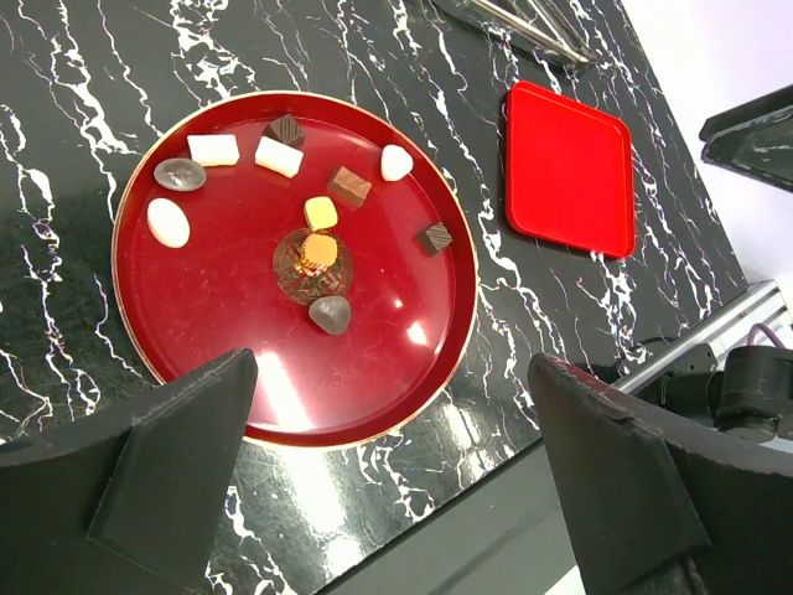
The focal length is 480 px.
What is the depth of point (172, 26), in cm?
40.9
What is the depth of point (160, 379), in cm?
33.1
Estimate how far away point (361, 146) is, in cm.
45.7
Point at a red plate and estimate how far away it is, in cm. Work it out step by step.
Pixel: (207, 298)
Opposite edges: (139, 166), (455, 367)
Apparent span = √((455 − 139)² + (367 − 166)²) = 375 px
True span ≈ 30.0 cm
Depth = focal length × true span ÷ apparent span = 480 × 30.0 ÷ 375 = 38.4 cm
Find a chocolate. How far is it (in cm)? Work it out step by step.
Pixel: (345, 185)
Opposite edges: (333, 177), (365, 198)
Apparent span = √((365 − 333)² + (198 − 177)²) = 38 px
True span ≈ 3.3 cm
Depth = focal length × true span ÷ apparent span = 480 × 3.3 ÷ 38 = 41.7 cm
